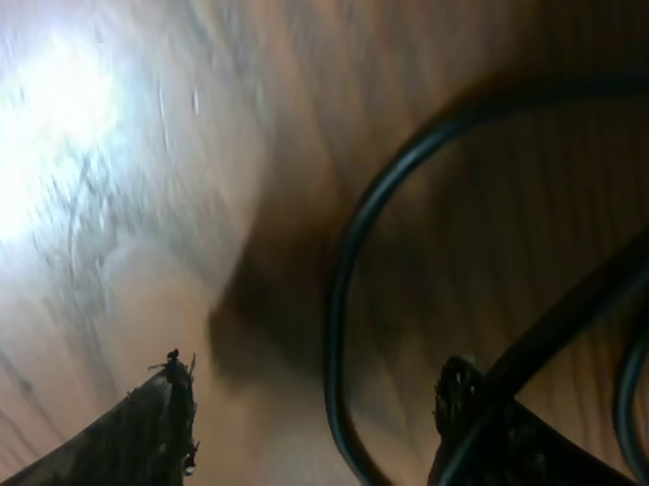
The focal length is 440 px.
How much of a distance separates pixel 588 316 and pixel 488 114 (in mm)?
59

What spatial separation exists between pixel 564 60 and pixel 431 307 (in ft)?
0.19

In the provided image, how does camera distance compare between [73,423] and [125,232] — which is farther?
[73,423]

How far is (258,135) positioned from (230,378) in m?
0.06

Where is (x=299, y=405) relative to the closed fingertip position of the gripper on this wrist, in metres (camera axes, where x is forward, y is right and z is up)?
(0.020, -0.003, -0.008)

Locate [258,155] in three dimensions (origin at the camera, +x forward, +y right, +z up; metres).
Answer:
(0.085, -0.013, 0.017)

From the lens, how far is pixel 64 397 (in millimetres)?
108

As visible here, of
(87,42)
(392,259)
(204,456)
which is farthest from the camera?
(204,456)

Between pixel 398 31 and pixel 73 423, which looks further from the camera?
pixel 73 423

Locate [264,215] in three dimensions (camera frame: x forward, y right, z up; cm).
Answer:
(9.0, -1.2, 0.6)

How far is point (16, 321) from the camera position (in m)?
0.10

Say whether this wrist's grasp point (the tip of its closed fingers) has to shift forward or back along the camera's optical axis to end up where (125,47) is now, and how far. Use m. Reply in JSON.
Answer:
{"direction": "back", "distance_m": 0.020}

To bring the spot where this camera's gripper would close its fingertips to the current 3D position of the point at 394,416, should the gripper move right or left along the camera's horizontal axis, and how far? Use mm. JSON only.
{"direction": "right", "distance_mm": 23}

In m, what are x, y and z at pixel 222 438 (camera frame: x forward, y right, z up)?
(0.118, -0.028, -0.053)

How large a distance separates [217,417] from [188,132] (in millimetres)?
75

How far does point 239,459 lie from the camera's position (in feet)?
0.40

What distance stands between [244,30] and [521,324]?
90 mm

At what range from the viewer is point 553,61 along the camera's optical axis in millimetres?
81

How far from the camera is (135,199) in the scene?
87 millimetres

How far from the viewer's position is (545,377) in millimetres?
116

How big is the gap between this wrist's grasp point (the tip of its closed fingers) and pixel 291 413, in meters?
0.02

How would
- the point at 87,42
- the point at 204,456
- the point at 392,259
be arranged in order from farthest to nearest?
the point at 204,456 → the point at 392,259 → the point at 87,42

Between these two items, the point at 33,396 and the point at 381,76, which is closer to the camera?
the point at 381,76

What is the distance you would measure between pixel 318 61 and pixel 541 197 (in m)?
0.05

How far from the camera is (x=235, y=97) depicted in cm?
8.0

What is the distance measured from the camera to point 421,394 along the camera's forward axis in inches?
4.56

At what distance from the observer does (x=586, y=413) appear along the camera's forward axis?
0.405 feet
